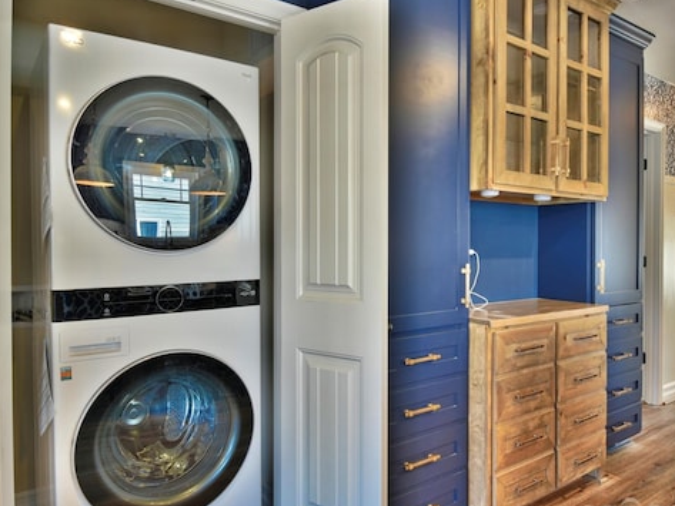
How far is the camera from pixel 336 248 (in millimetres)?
1617

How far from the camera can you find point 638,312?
275 centimetres

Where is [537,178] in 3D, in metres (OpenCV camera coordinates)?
(0.90, -0.33, 2.09)

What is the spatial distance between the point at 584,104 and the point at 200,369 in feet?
6.90

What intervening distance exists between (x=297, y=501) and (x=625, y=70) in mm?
2796

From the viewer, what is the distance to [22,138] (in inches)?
75.3

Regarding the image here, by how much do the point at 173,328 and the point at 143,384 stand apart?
19 cm

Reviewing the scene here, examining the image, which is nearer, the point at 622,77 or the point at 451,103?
the point at 451,103

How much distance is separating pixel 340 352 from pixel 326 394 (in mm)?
167

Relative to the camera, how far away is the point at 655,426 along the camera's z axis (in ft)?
10.1

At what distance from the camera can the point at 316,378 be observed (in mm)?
1694

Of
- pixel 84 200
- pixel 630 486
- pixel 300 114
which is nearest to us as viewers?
pixel 84 200

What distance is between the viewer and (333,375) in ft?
5.38

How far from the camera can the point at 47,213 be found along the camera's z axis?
4.71 ft

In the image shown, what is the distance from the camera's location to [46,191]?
4.72 feet

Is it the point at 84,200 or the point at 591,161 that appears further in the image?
the point at 591,161

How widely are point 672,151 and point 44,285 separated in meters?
4.19

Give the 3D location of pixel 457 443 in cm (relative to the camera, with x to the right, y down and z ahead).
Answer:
(48, 76, 190)

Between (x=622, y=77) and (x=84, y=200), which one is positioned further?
(x=622, y=77)

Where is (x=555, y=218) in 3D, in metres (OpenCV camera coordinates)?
(1.25, -0.20, 2.67)

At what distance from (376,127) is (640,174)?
2.10 meters

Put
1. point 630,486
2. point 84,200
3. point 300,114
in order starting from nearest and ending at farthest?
point 84,200 → point 300,114 → point 630,486

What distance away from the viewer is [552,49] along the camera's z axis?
6.96 ft
